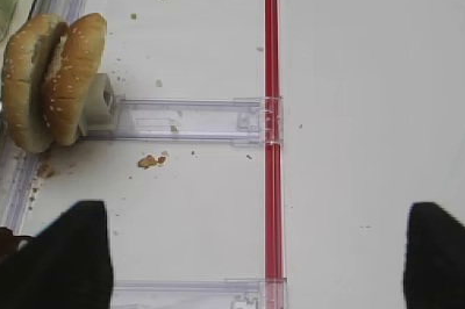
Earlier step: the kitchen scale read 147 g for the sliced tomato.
Question: Left or right: where is the buns near (54,81) relative to the jaws?
Answer: left

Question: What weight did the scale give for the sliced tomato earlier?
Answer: The scale read 147 g.

Question: Give the along-axis distance from the fingertip plane to the buns near (54,81).
Answer: approximately 21.5 centimeters

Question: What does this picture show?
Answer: It shows a white surface with crumbs, clear plastic rails, a red strip and sesame-seeded bun pieces at the upper left, seen between two dark gripper fingers.

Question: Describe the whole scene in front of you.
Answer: Two sesame-seeded bun pieces stand side by side at the upper left, next to a clear plastic rail on a white surface. Crumbs are scattered around them, and a red strip runs down the surface with more clear plastic pieces near the bottom. Two dark gripper fingers show at the lower left and right edges.

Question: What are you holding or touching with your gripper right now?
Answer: Nothing is held between the gripper's fingers.

